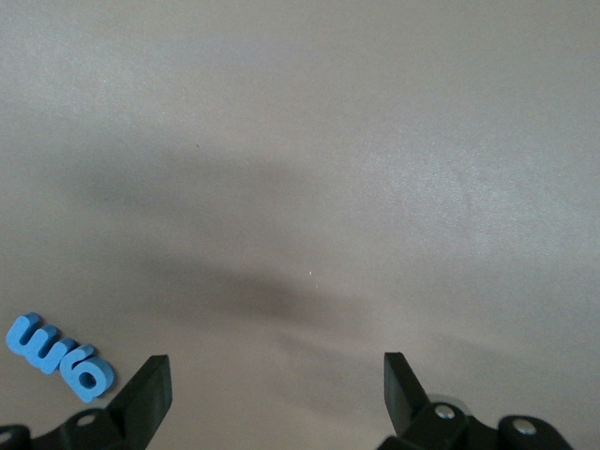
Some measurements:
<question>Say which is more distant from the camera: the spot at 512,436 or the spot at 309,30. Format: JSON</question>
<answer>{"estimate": "spot at 309,30"}</answer>
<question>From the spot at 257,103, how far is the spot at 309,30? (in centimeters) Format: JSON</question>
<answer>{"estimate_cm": 5.0}</answer>
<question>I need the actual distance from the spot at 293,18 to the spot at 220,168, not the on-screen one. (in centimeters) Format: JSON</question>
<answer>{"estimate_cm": 9.3}</answer>
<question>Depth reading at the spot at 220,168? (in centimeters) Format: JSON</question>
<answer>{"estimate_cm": 21.3}</answer>
